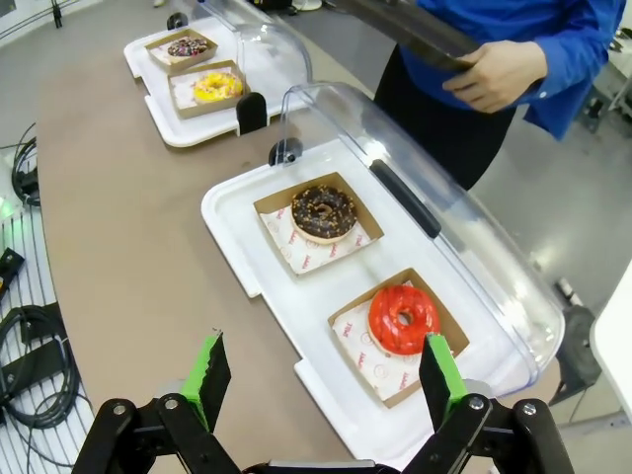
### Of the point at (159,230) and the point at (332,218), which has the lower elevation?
point at (159,230)

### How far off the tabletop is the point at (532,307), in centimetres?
18.2

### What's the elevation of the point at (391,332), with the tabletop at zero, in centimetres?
3.9

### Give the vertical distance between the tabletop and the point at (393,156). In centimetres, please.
18.8

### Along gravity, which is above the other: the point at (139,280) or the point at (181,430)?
point at (181,430)

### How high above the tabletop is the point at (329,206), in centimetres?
2.7

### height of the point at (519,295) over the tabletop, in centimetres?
18.5

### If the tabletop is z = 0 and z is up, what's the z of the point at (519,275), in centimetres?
18.6

